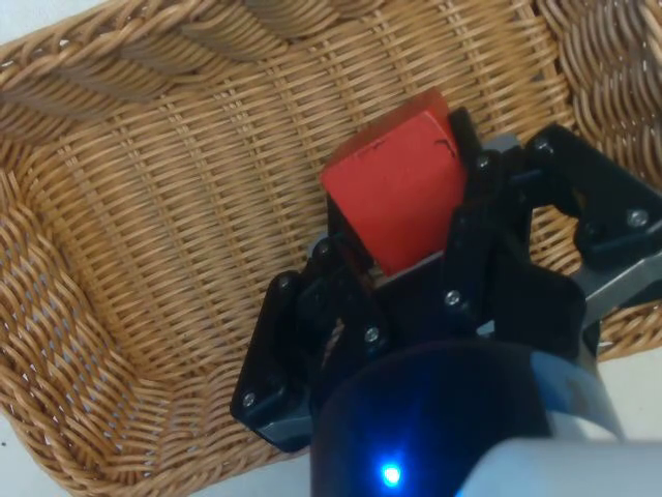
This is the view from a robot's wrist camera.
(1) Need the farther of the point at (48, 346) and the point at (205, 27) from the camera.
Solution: the point at (48, 346)
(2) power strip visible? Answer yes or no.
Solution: no
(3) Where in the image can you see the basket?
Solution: (156, 207)
